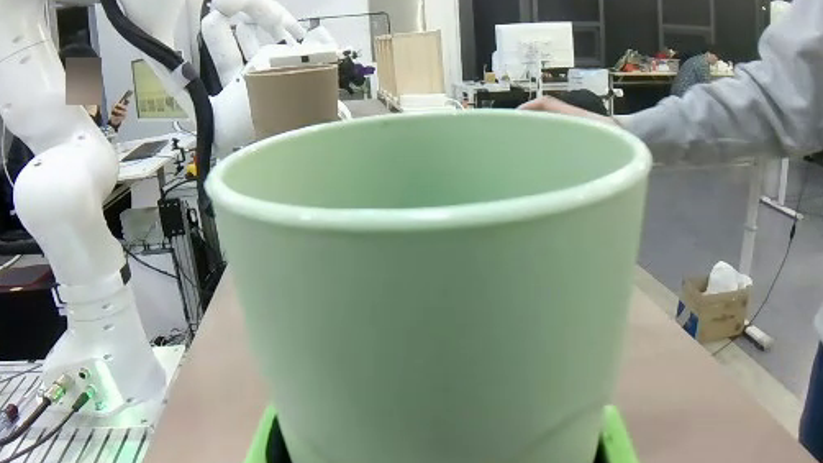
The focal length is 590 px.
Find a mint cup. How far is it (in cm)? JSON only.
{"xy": [430, 266], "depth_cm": 7.3}
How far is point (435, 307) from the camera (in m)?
0.076
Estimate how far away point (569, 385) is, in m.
0.087
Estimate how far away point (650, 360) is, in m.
0.606
